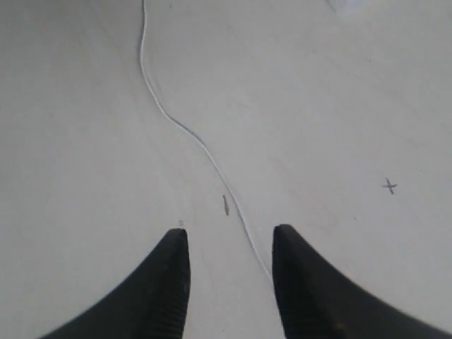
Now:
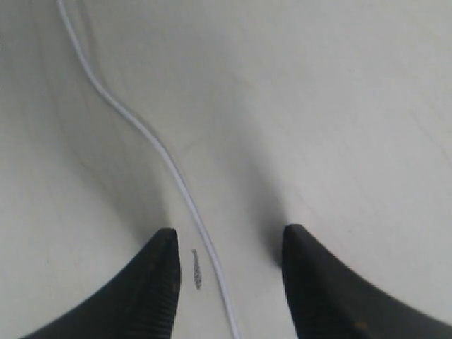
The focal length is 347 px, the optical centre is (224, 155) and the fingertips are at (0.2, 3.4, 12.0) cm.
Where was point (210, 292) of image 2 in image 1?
[234, 216]
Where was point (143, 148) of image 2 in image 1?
[193, 146]
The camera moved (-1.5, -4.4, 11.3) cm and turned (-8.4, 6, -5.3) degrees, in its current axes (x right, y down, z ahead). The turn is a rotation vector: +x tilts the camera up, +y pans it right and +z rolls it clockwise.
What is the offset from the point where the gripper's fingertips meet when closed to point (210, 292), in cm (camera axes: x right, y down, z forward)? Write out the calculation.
Same point in image 1: (234, 216)
Lens distortion: small
Without the rotation = (234, 216) rotated by (8.4, -6, 5.3) degrees = (194, 164)
Shift in y = 164 - 292 = -128 px
Pixels from centre = 164 - 155 = 9 px
Depth = (focal length * move down - pixels from centre * move ahead) / shift = (347 * (-4.4) - 9 * 11.3) / (-128) = (-1526.8 - 101.7) / (-128) = -1628.5 / (-128) = 12.7 cm
Right of the camera = (x - centre x) * depth / focal length = (210 - 224) * 12.7 / 347 = -0.5 cm
Down from the camera = (y - centre y) * depth / focal length = (292 - 155) * 12.7 / 347 = 5.0 cm
From the fingertips = (right, down, depth) - fingertips = (-0.5, 5.0, 12.7) - (0.2, 3.4, 12.0) = (-0.7, 1.6, 0.7) cm
Would the fingertips close on that exact spot? maybe
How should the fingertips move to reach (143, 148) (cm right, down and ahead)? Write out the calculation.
Same point in image 1: (193, 146)
Lens distortion: small
Without the rotation = (193, 146) rotated by (8.4, -6, 5.3) degrees = (159, 89)
Shift in y = 89 - 148 = -59 px
Pixels from centre = 89 - 155 = -66 px
Depth = (focal length * move down - pixels from centre * move ahead) / shift = (347 * (-4.4) - (-66) * 11.3) / (-59) = (-1526.8 - (-745.8)) / (-59) = -781 / (-59) = 13.2 cm
Right of the camera = (x - centre x) * depth / focal length = (143 - 224) * 13.2 / 347 = -3.1 cm
Down from the camera = (y - centre y) * depth / focal length = (148 - 155) * 13.2 / 347 = -0.3 cm
From the fingertips = (right, down, depth) - fingertips = (-3.1, -0.3, 13.2) - (0.2, 3.4, 12.0) = (-3.3, -3.7, 1.2) cm
Would the fingertips close on that exact spot? no
